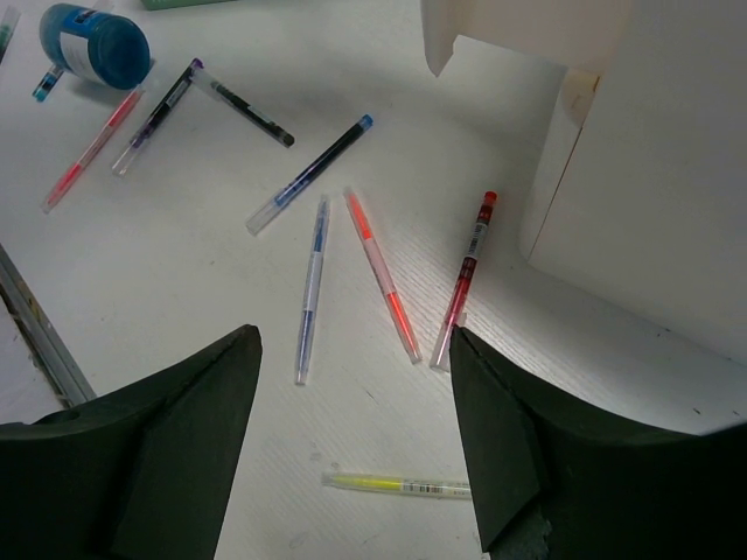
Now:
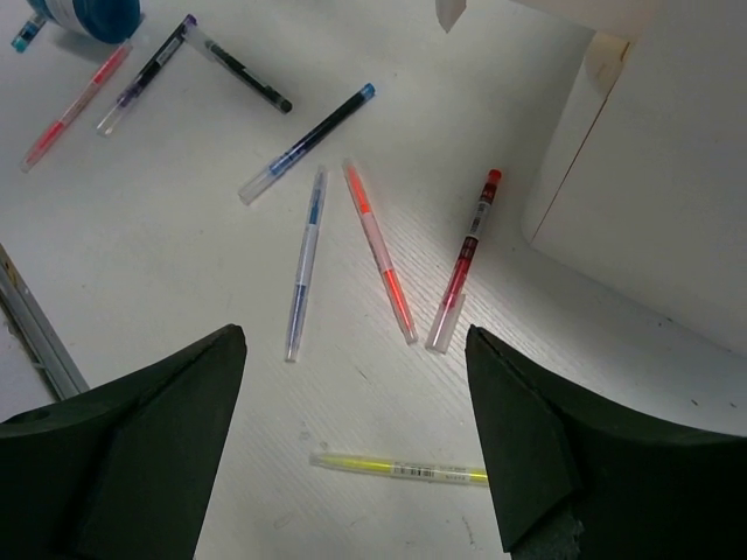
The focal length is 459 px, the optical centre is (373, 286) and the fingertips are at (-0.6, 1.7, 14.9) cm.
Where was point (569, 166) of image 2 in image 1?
[556, 187]
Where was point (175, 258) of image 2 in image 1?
[188, 289]
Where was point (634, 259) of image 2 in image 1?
[626, 273]
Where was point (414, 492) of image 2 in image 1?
[424, 509]
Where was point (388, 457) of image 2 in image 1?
[397, 475]
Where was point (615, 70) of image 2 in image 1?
[589, 100]
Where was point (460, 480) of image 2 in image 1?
[467, 495]
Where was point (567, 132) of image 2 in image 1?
[550, 158]
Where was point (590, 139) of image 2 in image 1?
[571, 163]
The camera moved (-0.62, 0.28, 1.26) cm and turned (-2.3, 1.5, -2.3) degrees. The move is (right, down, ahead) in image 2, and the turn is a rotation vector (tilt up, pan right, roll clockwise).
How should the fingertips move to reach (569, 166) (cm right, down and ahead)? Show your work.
Match in image 1: (556, 187)
Lens distortion: small
Corrected for the turn = (556, 187) rotated by (2.3, -1.5, 2.3) degrees = (548, 176)
Disparity in x = 548 − 569 = -21 px
Pixels from centre = 548 − 373 = 175 px
Depth = (focal length × move right − pixels from centre × move ahead) / disparity = (459 × (-0.62) − 175 × 1.26) / (-21) = (-284.58 − 220.5) / (-21) = -505.08 / (-21) = 24.1 cm
Right of the camera = (x − centre x) × depth / focal length = (569 − 373) × 24.1 / 459 = 10.3 cm
Down from the camera = (y − centre y) × depth / focal length = (166 − 286) × 24.1 / 459 = -6.3 cm
From the fingertips = (right, down, depth) − fingertips = (10.3, -6.3, 24.1) − (-0.6, 1.7, 14.9) = (10.9, -8.0, 9.2) cm
If I closed now, would that point be between the fingertips? no
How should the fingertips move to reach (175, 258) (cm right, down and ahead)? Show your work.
Match in image 1: (188, 289)
Lens distortion: small
Corrected for the turn = (188, 289) rotated by (2.3, -1.5, 2.3) degrees = (174, 263)
Disparity in y = 263 − 258 = 5 px, too small to triangulate
Depth ≈ 35.6 cm
Right of the camera = (x − centre x) × depth / focal length = (175 − 373) × 35.6 / 459 = -15.4 cm
Down from the camera = (y − centre y) × depth / focal length = (258 − 286) × 35.6 / 459 = -2.2 cm
From the fingertips = (right, down, depth) − fingertips = (-15.4, -2.2, 35.6) − (-0.6, 1.7, 14.9) = (-14.8, -3.9, 20.7) cm
If I closed now, would that point be between the fingertips? no
